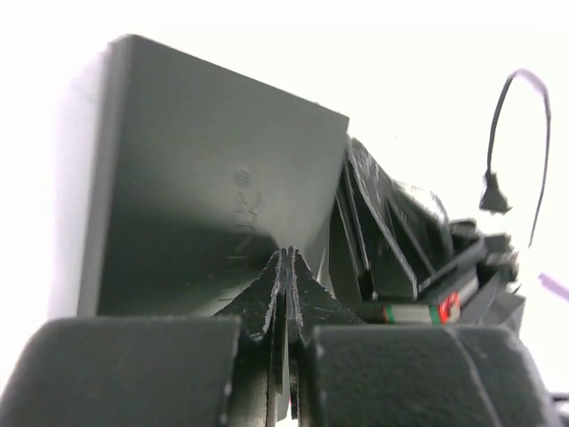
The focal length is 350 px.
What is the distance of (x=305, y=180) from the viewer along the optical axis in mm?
152

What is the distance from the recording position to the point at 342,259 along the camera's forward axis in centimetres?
18.1

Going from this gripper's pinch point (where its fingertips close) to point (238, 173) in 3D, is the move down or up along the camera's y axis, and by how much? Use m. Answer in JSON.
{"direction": "up", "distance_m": 0.034}

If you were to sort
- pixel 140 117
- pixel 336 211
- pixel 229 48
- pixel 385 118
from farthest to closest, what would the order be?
1. pixel 385 118
2. pixel 336 211
3. pixel 229 48
4. pixel 140 117

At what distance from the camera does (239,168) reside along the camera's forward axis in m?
0.127

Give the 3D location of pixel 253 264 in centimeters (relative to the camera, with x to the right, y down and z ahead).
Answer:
(-1.5, 2.0, 14.3)

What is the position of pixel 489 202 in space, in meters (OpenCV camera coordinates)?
(0.213, -0.014, 0.369)

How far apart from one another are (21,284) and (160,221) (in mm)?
54

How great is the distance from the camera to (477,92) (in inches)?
12.06

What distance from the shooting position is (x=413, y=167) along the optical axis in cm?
26.2

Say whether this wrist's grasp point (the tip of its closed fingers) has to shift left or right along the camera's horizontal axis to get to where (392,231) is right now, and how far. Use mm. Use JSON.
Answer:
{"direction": "right", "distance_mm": 55}

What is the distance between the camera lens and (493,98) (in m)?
0.331

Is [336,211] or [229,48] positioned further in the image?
[336,211]

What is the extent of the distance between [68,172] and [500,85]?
36.9 cm

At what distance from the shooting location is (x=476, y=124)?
31.8cm

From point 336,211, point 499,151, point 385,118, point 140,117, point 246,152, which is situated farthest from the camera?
point 499,151

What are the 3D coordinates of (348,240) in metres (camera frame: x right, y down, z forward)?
(0.030, 0.013, 0.176)

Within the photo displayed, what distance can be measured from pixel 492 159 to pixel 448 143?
103mm

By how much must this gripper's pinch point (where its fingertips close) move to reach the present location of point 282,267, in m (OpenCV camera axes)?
(-0.001, 0.000, -0.024)

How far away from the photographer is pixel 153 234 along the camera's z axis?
0.112 m

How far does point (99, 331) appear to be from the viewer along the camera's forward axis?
0.109 feet

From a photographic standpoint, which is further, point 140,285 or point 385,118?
point 385,118

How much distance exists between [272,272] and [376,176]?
91 mm

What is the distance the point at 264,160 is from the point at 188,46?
0.056 meters

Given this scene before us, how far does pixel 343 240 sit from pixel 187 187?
0.090 m

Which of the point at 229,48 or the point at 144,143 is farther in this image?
the point at 229,48

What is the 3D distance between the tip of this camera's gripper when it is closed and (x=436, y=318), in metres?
0.072
